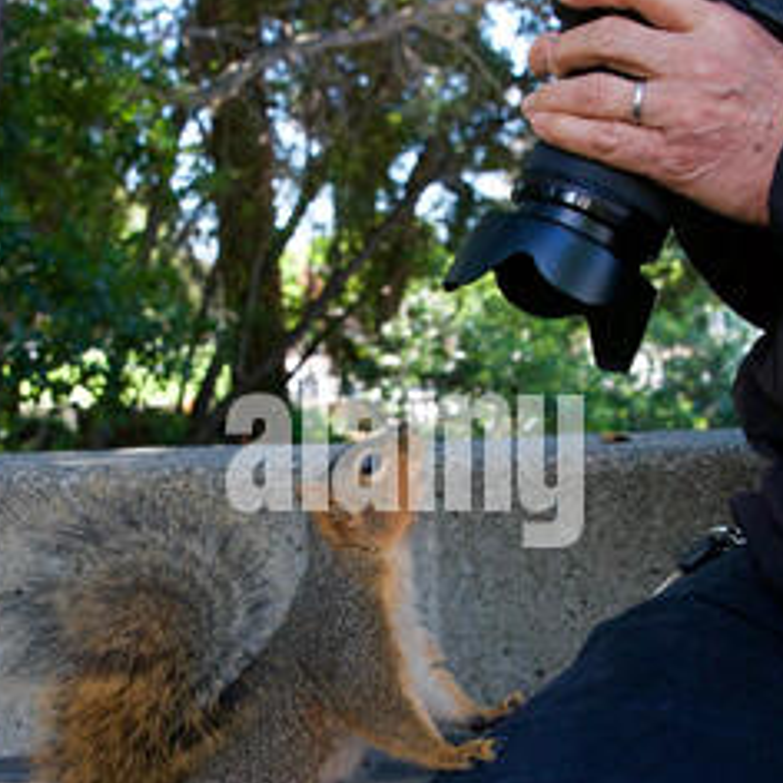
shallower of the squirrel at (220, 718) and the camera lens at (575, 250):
camera lens
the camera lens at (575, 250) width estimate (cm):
8
